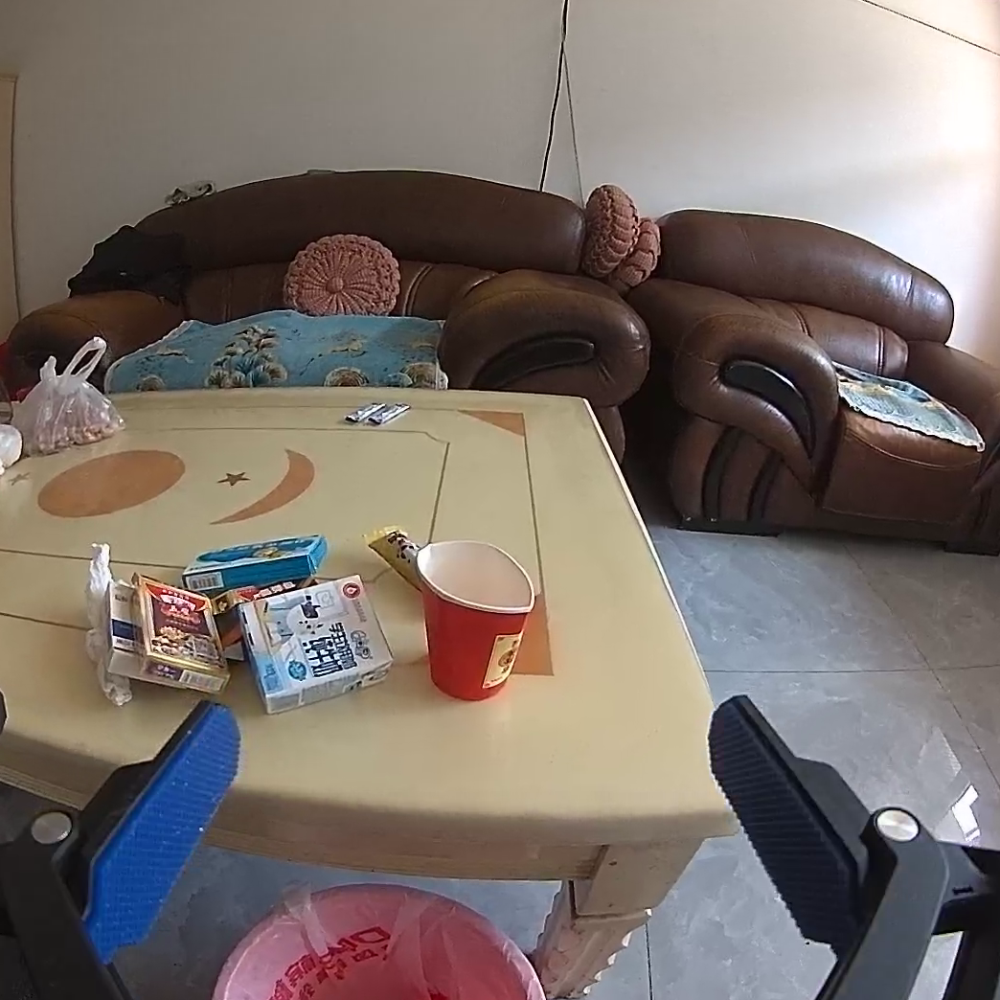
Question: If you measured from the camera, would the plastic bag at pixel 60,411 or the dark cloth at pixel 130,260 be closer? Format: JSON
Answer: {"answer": "plastic bag"}

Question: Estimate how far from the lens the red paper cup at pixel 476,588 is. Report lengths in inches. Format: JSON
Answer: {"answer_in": 14.3}

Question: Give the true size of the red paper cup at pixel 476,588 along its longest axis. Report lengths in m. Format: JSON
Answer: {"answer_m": 0.100}

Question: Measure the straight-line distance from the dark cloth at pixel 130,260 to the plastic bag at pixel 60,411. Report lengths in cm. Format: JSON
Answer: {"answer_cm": 126.2}

